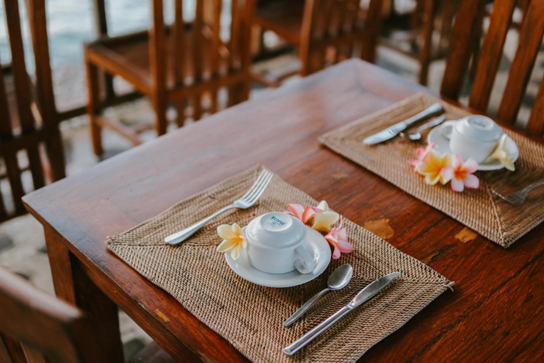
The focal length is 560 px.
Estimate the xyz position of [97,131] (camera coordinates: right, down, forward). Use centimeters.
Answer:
(-74, -21, 238)

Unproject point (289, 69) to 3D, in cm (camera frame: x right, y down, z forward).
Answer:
(9, -54, 273)

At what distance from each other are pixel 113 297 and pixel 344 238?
37cm

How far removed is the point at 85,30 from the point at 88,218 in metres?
2.28

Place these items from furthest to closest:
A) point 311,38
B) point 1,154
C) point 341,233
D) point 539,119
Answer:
1. point 311,38
2. point 1,154
3. point 539,119
4. point 341,233

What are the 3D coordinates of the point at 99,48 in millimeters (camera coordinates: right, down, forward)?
(-668, -513, 2180)

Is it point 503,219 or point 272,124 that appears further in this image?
point 272,124

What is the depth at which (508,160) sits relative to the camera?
106cm

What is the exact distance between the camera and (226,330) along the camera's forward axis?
757 millimetres

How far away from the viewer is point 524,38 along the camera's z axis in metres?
1.25

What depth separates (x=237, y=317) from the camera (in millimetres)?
778

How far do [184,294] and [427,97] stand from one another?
803mm

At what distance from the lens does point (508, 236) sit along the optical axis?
0.94 metres

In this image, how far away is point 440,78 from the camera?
10.2ft

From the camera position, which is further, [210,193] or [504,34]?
[504,34]

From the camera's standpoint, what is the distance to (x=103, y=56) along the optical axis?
213cm

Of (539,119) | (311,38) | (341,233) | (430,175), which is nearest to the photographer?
(341,233)

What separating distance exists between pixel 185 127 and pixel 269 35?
2.38m

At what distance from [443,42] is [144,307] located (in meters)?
2.81

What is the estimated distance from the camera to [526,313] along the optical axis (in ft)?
2.69

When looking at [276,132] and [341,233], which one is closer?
[341,233]

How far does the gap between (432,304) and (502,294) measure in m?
0.12

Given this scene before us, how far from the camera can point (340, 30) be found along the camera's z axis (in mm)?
2391
